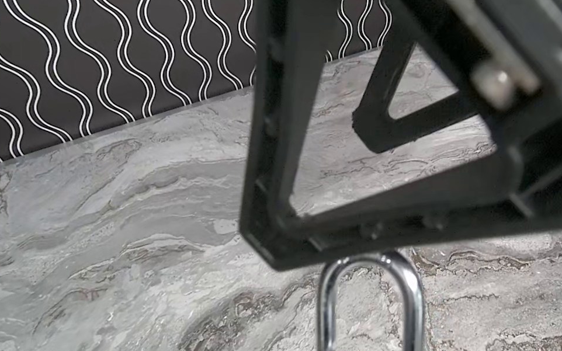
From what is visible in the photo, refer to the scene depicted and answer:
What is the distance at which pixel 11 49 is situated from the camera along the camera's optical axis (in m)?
0.549

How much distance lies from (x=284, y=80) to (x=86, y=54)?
0.573 m

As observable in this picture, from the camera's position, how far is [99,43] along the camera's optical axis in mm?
577

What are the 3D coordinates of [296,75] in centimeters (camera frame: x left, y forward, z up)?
(-0.3, 6.8, 1.5)

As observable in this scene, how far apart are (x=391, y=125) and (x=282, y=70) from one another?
99 mm

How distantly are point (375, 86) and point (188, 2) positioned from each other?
49.0 centimetres

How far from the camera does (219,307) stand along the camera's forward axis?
15.36 inches

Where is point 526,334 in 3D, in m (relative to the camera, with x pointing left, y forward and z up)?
(-0.230, 0.318, -0.139)

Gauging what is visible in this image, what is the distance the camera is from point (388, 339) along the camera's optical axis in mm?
340

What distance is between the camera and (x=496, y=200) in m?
0.052

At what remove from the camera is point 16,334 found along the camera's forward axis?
0.405 m

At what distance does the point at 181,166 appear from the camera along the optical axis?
534 mm

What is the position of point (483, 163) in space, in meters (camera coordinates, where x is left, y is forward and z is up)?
(-0.033, 0.059, 0.002)

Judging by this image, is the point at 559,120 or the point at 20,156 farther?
the point at 20,156

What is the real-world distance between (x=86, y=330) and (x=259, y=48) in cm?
40.0

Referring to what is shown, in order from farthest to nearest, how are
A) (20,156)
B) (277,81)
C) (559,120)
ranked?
(20,156) > (277,81) > (559,120)

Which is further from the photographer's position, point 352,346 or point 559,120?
point 352,346

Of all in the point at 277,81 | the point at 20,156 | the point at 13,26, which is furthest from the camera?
the point at 20,156

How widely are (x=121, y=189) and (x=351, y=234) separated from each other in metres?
0.481

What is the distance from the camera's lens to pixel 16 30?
1.775 feet

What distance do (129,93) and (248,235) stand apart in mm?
572

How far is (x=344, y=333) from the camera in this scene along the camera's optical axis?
351mm
